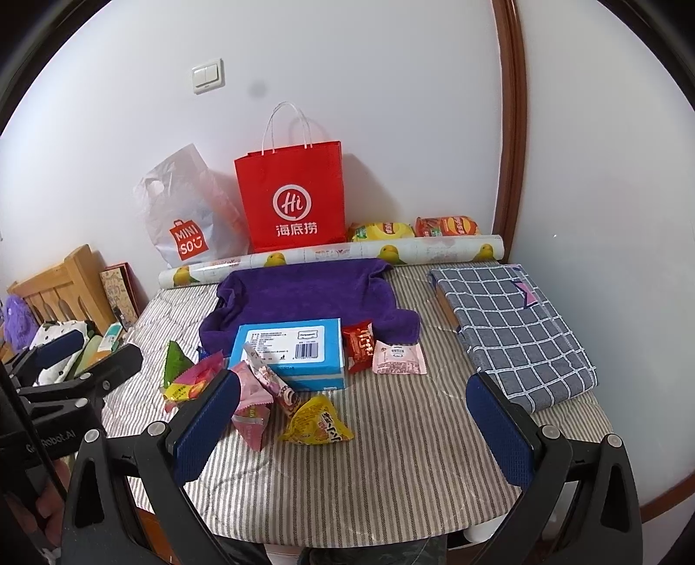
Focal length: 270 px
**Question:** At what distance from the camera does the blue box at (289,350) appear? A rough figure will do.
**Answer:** about 34 centimetres

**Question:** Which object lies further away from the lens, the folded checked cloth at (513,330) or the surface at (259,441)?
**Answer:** the folded checked cloth at (513,330)

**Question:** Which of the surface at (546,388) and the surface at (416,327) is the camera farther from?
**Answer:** the surface at (416,327)

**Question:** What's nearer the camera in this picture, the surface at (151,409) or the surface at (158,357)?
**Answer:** the surface at (151,409)

